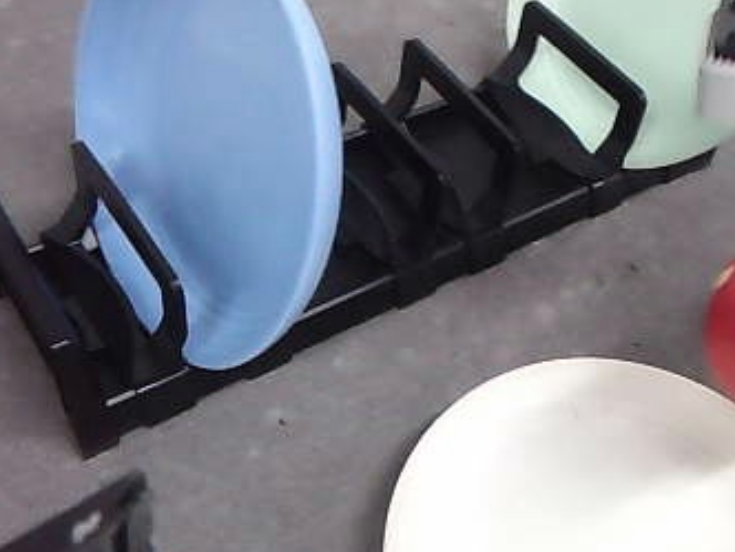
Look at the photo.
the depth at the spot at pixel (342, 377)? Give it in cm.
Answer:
Roughly 50.3 centimeters from the viewpoint.
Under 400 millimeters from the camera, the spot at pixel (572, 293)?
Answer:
No
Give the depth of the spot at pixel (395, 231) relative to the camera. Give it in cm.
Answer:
Looks like 53.7 centimeters.
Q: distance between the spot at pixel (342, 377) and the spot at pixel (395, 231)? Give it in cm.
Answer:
8.6 centimeters or so.
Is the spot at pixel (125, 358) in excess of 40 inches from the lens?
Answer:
No
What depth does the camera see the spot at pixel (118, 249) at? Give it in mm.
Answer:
Depth: 510 millimeters.
